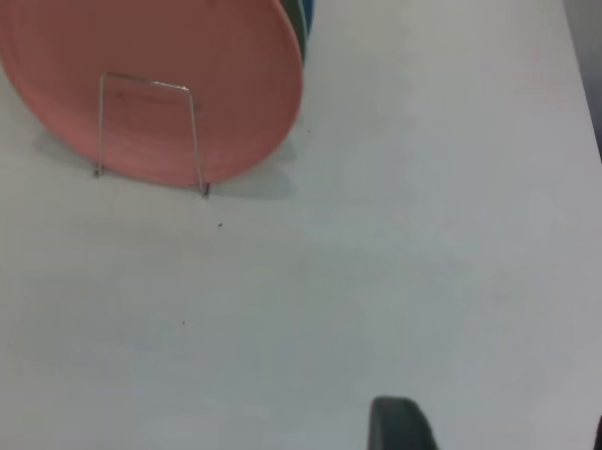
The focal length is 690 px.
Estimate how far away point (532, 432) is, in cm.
45.7
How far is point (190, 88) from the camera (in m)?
0.486
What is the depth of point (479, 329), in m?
0.493
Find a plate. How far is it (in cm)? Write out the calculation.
Location: (49, 68)
Edge pixels: (20, 97), (301, 97)
Apparent size = 301 - 20 = 281 px
Real size ≈ 19.9 cm
Distance from the camera = focal length * real size / apparent size = 690 * 19.9 / 281 = 48.9 cm
